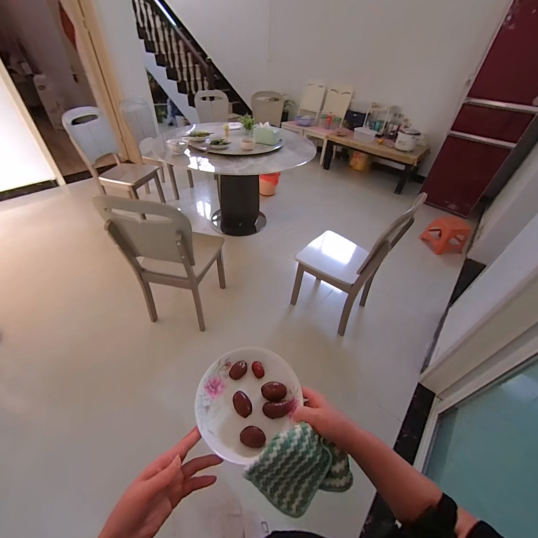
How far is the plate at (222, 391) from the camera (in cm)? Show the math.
Opposite edges: (202, 439), (285, 360)
Physical size: about 19.7 cm
Apparent size = sqrt((285 - 202)^2 + (439 - 360)^2) = 115 px
Focal length: about 250 px
Distance from the camera = focal length * physical size / apparent size = 250 * 19.7 / 115 = 42.8 cm
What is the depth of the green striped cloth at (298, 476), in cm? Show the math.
Opposite edges: (282, 431), (342, 492)
Physical size: about 11.9 cm
Apparent size = sqrt((342 - 282)^2 + (492 - 431)^2) = 86 px
Distance from the camera = focal length * physical size / apparent size = 250 * 11.9 / 86 = 34.6 cm
